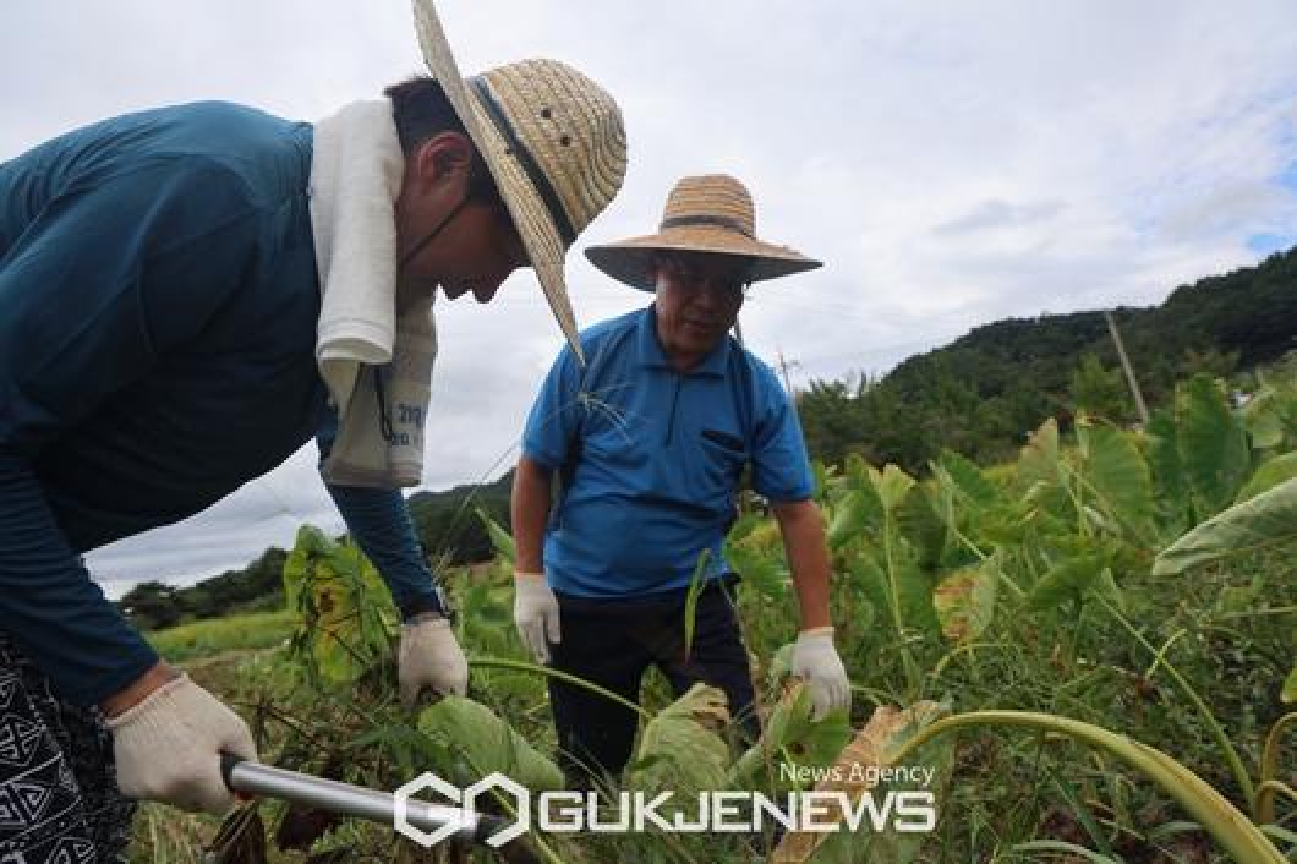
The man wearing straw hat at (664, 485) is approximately 0.51 m in width.
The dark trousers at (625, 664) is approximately 0.37 m in width.
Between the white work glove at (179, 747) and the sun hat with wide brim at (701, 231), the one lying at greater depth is the sun hat with wide brim.
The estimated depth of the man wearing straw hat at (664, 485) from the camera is 2.50 m.
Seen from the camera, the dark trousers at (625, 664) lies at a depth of 2.55 m.
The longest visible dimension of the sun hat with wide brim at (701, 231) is 0.42 m.
